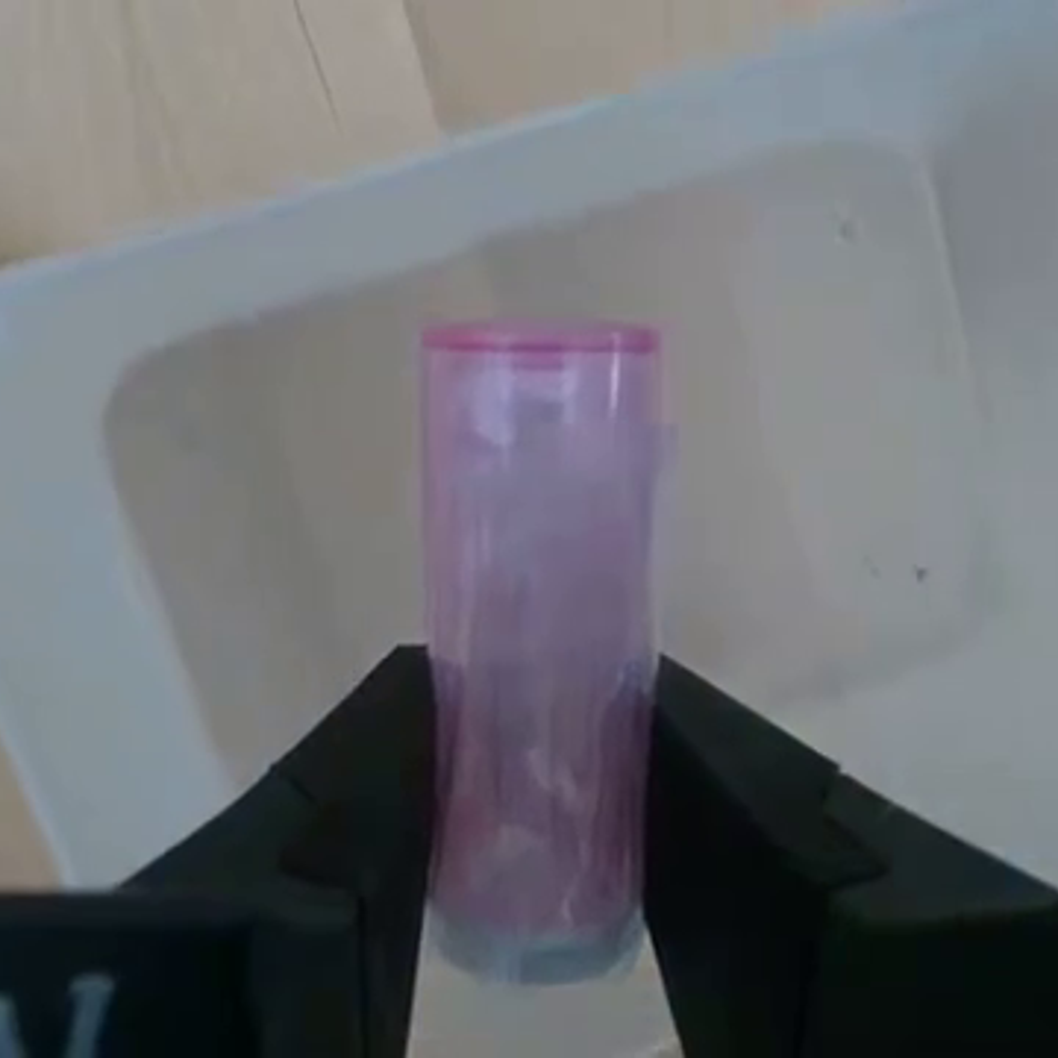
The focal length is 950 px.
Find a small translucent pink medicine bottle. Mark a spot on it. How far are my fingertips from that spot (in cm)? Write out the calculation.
Where the fingertips would meet: at (535, 690), depth ≈ 10.9 cm
Small translucent pink medicine bottle: at (533, 559), depth ≈ 8.7 cm
Forward = object depth − fingertip depth = 8.7 − 10.9 = -2.2 cm
Right of the fingertips ≈ -0.2 cm
Down from the fingertips ≈ -1.6 cm
Straight-line distance = √(forward² + right² + down²) = √((-2.2)² + (-0.2)² + (-1.6)²) = 2.7 cm
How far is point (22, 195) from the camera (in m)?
0.16
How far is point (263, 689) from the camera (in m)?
0.18
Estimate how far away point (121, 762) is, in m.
0.18
